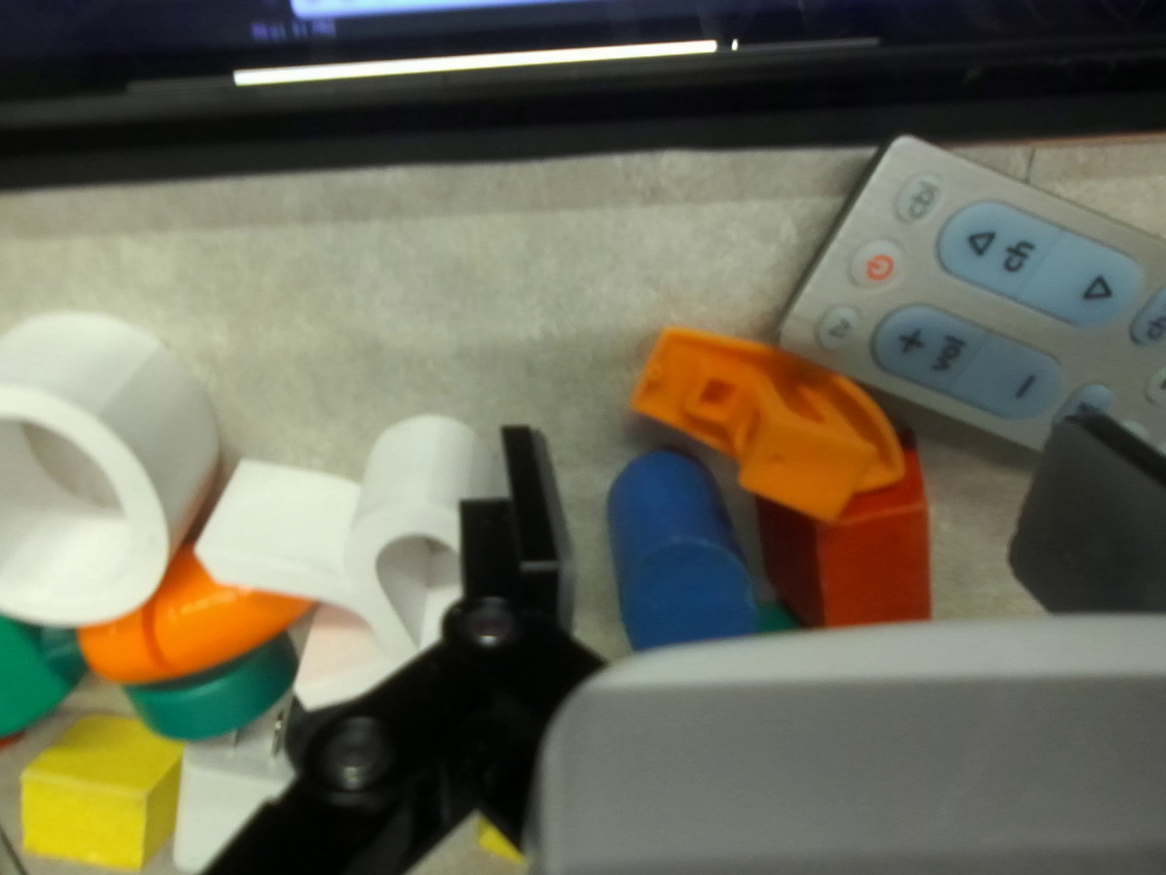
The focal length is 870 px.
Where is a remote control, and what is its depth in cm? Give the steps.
Pixel: (1023, 300)
Opposite edges: (1010, 439), (1101, 217)
Span in the image = sqrt((1101 - 1010)^2 + (439 - 217)^2) = 240 px
True span: about 4.9 cm
Depth = focal length * true span / span in the image = 870 * 4.9 / 240 = 17.8 cm
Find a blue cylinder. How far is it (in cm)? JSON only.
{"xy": [680, 556], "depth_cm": 19.1}
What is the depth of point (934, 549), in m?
0.235
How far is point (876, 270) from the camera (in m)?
0.178
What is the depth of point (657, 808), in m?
0.070
